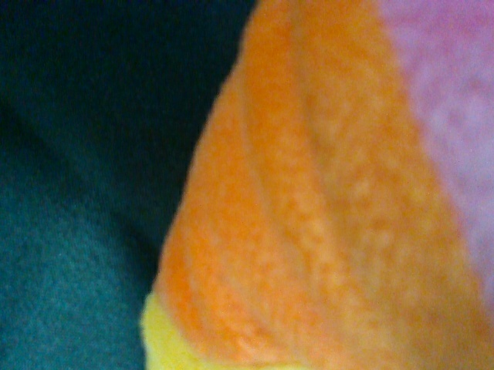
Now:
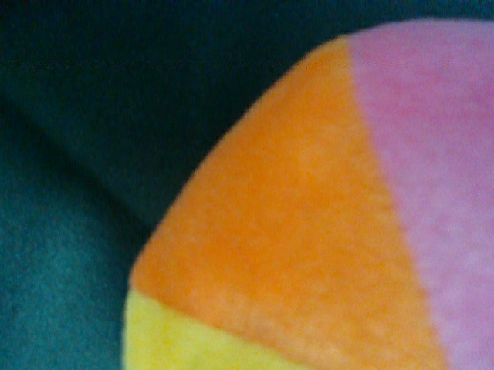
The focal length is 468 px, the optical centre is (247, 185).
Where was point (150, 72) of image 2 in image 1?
[170, 70]
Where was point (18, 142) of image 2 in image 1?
[10, 151]
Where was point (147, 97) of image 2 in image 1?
[165, 100]
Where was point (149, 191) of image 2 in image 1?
[165, 212]
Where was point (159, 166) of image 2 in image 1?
[178, 183]
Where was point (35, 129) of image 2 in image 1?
[32, 137]
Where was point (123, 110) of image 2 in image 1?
[137, 116]
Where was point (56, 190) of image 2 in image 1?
[55, 209]
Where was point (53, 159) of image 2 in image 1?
[52, 172]
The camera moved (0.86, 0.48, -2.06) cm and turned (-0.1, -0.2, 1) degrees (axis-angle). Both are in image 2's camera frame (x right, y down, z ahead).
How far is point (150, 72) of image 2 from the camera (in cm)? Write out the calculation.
Same point in image 1: (170, 70)
Lens distortion: small
Corrected for the turn = (170, 70) rotated by (0.1, 0.2, -1) degrees = (170, 71)
Disparity in x = 170 - 150 = 20 px
Pixels from centre = 170 - 247 = -77 px
Depth = (focal length × move right - pixels from centre × move ahead) / disparity = (468 × 0.86 - (-77) × (-2.06)) / 20 = (402.48 - 158.62) / 20 = 243.86 / 20 = 12.2 cm
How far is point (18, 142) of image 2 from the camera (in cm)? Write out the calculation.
Same point in image 1: (10, 151)
Lens distortion: small
Corrected for the turn = (10, 151) rotated by (0.1, 0.2, -1) degrees = (11, 154)
Disparity in y = 154 - 142 = 12 px
Pixels from centre = 154 - 185 = -31 px
Depth = (focal length × move down - pixels from centre × move ahead) / disparity = (468 × 0.48 - (-31) × (-2.06)) / 12 = (224.64 - 63.86) / 12 = 160.78 / 12 = 13.4 cm
